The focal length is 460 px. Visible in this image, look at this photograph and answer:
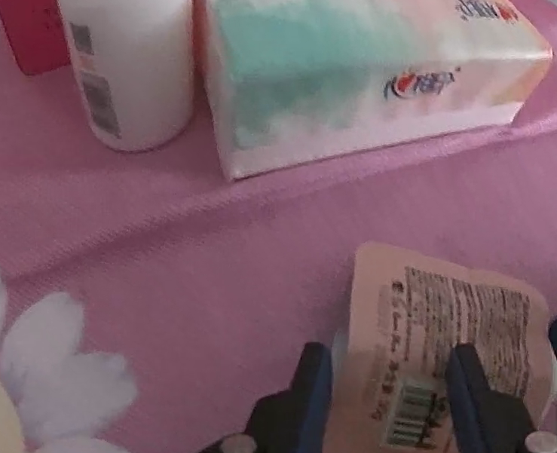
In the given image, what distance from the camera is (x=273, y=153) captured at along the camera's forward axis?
0.497 ft

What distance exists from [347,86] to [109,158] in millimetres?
92

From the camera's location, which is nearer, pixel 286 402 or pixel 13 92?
pixel 286 402

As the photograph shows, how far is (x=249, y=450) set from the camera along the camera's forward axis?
0.253ft

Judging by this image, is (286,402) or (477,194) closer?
(286,402)

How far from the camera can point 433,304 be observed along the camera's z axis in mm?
129

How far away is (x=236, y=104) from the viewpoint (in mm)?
128

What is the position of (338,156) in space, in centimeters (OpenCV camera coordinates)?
(2.1, -2.5, 16.4)

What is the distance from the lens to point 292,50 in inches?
4.94

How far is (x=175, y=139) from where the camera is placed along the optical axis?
0.571ft

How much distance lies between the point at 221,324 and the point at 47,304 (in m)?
0.060

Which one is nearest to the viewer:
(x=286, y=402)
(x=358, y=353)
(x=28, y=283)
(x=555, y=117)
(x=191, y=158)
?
(x=286, y=402)

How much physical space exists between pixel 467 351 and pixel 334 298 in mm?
50

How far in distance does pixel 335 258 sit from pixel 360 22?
0.252ft

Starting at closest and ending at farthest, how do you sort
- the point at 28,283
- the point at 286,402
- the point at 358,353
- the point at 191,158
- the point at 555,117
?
the point at 286,402, the point at 358,353, the point at 28,283, the point at 191,158, the point at 555,117

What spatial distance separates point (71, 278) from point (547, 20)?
296 mm

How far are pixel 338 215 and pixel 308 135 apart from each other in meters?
0.031

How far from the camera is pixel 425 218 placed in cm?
16.4

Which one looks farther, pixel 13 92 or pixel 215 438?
pixel 13 92

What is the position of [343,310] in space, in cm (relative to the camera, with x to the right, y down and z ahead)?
(2.0, 2.6, 14.4)

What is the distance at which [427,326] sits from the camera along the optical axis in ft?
0.406

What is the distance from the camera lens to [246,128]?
0.451 ft

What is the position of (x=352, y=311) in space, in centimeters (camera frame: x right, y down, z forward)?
(2.0, 2.3, 12.4)
